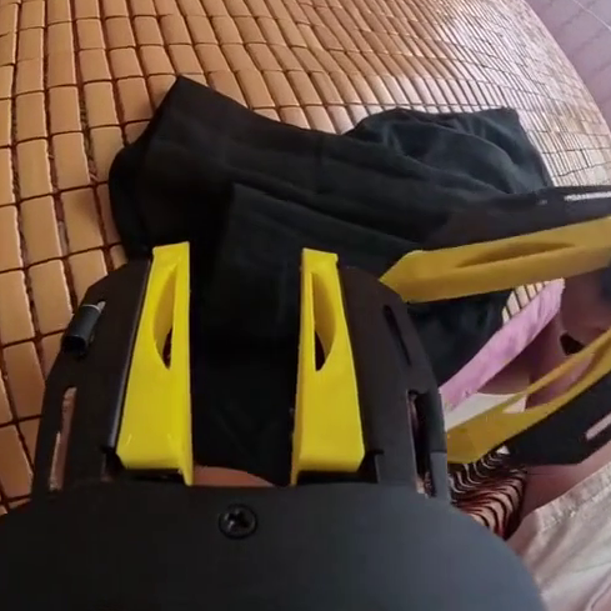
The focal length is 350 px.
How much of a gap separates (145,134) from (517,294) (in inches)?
16.54

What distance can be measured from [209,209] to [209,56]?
0.17m

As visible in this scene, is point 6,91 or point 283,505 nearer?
point 283,505

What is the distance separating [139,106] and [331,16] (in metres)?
0.30

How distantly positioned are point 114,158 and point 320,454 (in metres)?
0.23

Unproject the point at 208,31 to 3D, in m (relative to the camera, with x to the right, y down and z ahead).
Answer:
(-0.088, -0.264, 0.266)

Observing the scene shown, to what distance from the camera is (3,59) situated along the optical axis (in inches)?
6.71

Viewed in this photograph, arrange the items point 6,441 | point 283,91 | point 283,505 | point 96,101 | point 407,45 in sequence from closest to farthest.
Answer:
1. point 283,505
2. point 6,441
3. point 96,101
4. point 283,91
5. point 407,45

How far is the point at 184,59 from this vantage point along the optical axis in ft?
0.82

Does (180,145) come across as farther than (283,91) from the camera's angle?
No

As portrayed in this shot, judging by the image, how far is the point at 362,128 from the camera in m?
0.31

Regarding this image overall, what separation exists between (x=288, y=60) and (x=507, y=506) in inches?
21.95

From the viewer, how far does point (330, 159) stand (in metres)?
0.27

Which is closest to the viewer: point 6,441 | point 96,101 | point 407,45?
point 6,441

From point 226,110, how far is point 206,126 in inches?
0.91

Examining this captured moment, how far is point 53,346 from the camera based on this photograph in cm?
17.9

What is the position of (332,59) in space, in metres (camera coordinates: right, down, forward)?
(0.040, -0.271, 0.333)

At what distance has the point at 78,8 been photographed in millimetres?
204

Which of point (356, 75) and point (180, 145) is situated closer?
point (180, 145)

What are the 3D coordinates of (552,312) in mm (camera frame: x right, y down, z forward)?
(384, 25, 483)

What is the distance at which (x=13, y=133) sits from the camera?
0.18 meters

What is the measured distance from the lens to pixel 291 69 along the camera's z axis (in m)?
0.30

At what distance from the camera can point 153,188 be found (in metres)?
0.21
